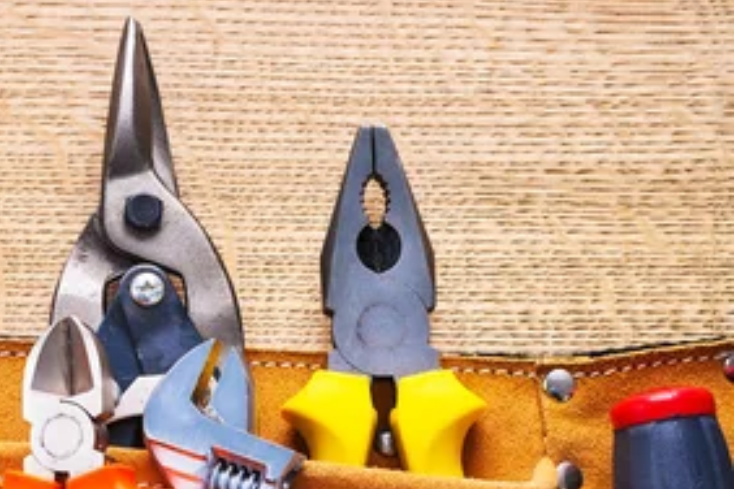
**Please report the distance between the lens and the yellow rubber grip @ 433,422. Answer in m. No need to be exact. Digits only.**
0.64

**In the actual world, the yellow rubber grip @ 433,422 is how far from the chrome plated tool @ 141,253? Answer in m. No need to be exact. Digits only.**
0.08

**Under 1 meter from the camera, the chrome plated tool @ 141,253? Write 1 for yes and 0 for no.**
1

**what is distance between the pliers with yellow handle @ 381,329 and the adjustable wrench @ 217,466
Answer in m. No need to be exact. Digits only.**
0.06

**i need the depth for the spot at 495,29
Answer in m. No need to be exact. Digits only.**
0.71

